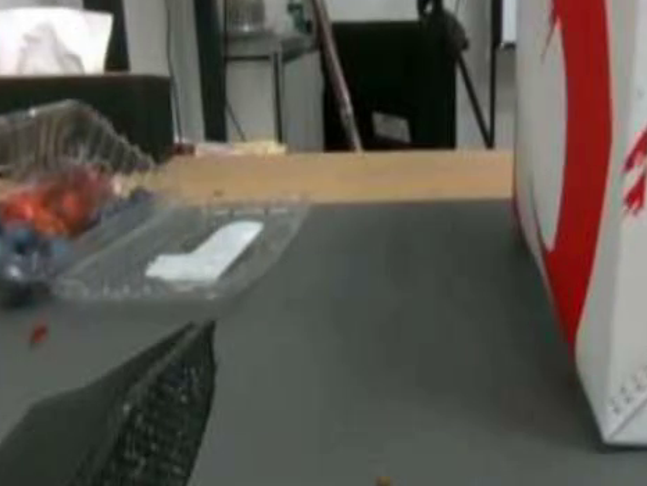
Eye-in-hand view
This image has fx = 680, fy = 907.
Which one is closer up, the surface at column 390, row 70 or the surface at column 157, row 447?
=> the surface at column 157, row 447
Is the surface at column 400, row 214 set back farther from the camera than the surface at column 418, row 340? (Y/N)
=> Y
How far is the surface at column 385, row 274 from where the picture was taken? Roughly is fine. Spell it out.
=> forty-three centimetres
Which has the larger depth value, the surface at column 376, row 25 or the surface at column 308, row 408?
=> the surface at column 376, row 25
